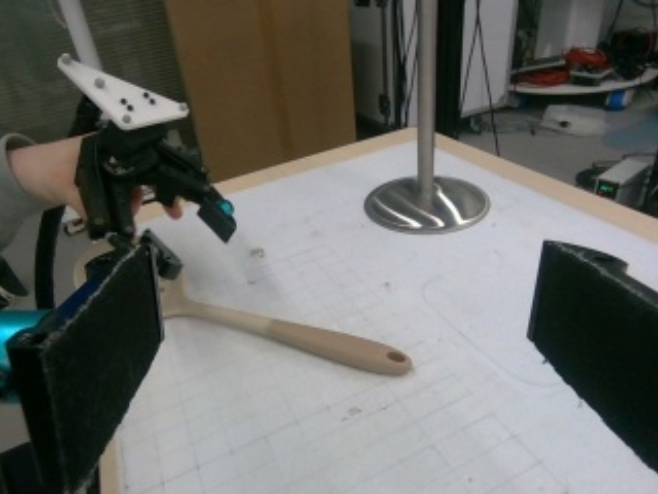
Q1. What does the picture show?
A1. A beige-handled utensil lies on a white tabletop between two black gripper jaws, with a metal pole on a stand and a hand with a black device nearby.

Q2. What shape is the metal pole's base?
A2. The metal pole's base is a flat, round disc.

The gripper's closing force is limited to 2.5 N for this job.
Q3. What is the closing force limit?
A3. The closing force limit is 2.5 N.

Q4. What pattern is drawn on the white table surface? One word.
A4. Grid

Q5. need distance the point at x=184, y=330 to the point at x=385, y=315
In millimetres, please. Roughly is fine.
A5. approx. 183 mm

